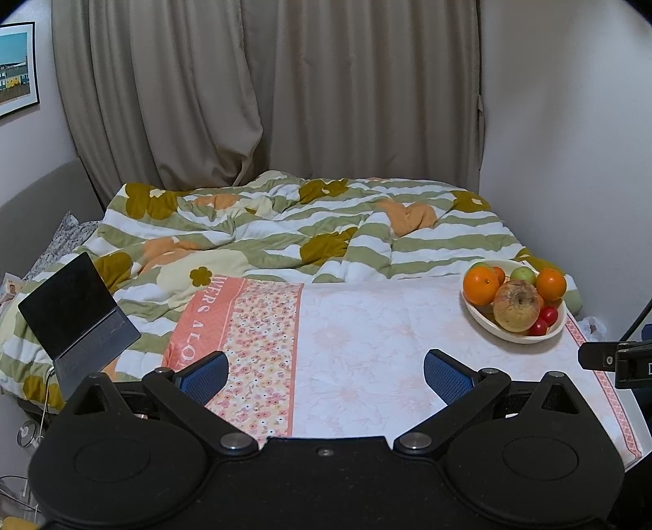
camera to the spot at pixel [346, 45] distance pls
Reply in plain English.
Seen from the camera, the spot at pixel [346, 45] lies at a depth of 111.1 cm.
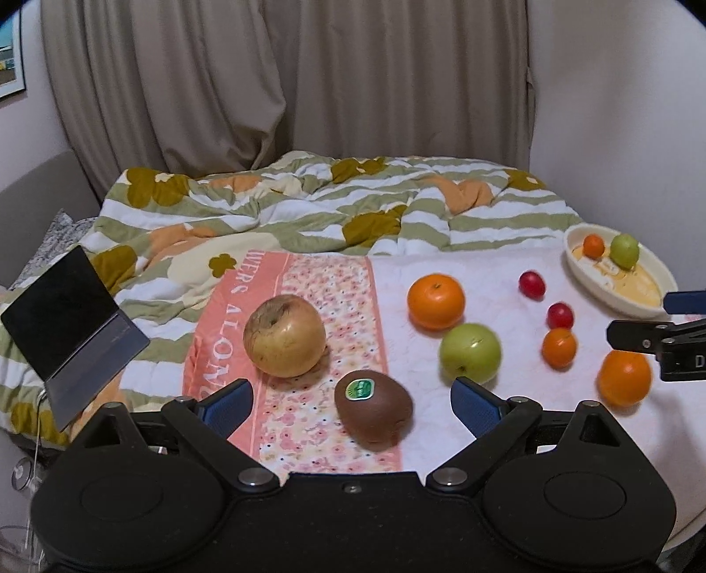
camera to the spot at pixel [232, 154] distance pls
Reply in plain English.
Seen from the camera, the spot at pixel [232, 154] lies at a depth of 124.2 cm.
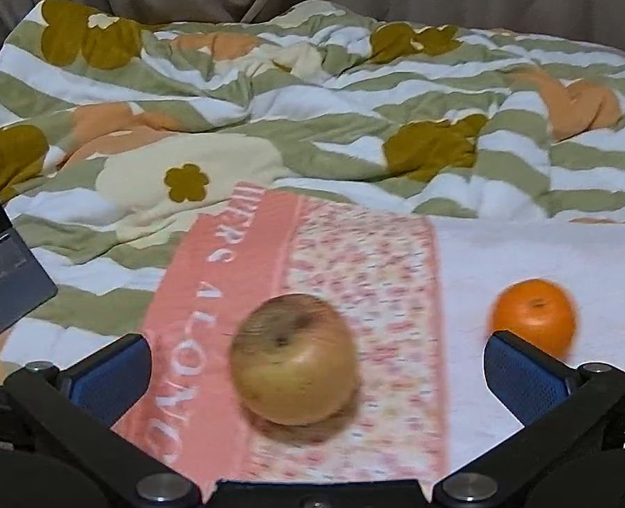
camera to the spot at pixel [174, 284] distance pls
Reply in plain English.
Seen from the camera, the spot at pixel [174, 284] lies at a depth of 36.5 cm.
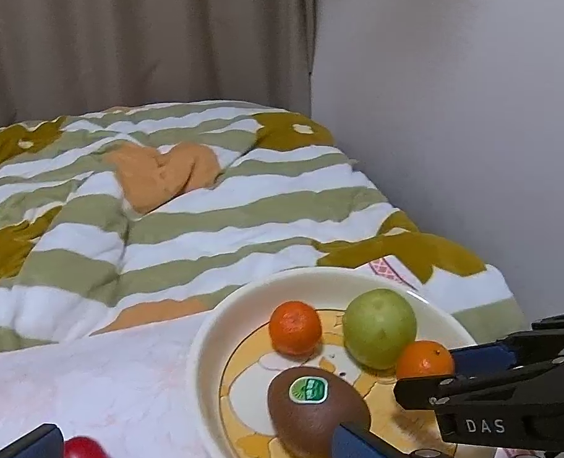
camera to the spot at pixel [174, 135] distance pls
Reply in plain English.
Seen from the camera, the spot at pixel [174, 135] lies at a depth of 104.8 cm.
